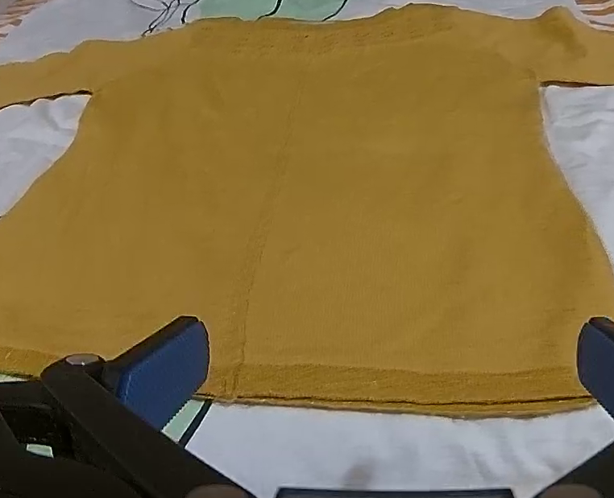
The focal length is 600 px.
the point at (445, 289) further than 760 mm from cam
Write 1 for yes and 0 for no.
0
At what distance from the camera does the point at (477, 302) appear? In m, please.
0.298 m.
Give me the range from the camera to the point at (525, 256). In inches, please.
12.4 in.
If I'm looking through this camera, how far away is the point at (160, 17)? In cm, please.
73.6 cm.
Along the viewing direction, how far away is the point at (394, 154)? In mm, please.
411 mm.
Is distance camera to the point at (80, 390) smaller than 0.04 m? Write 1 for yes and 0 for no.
0
